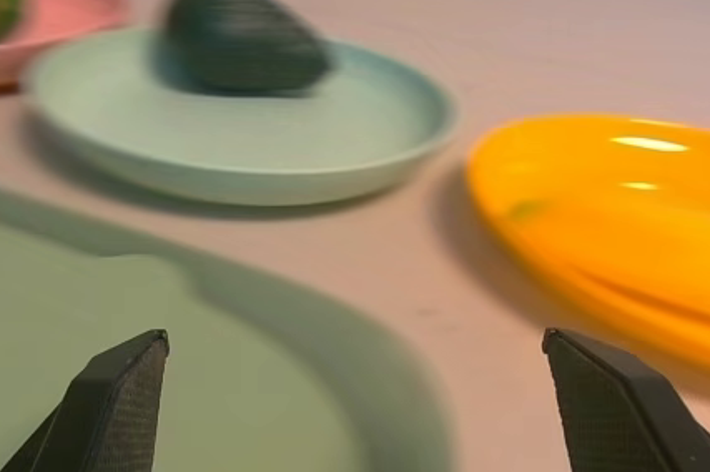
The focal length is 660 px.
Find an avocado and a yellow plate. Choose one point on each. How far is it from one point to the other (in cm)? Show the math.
Avocado: at (235, 40), depth ≈ 30.6 cm
Yellow plate: at (697, 238), depth ≈ 20.7 cm
Difference across the image ≈ 18.9 cm
Depth difference = 30.6 − 20.7 = 9.9 cm
Total distance = √(difference across the image² + depth difference²) = √(18.9² + 9.9²) = 21.3 cm
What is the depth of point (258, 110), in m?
0.319
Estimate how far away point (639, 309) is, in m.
0.201
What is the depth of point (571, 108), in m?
0.365
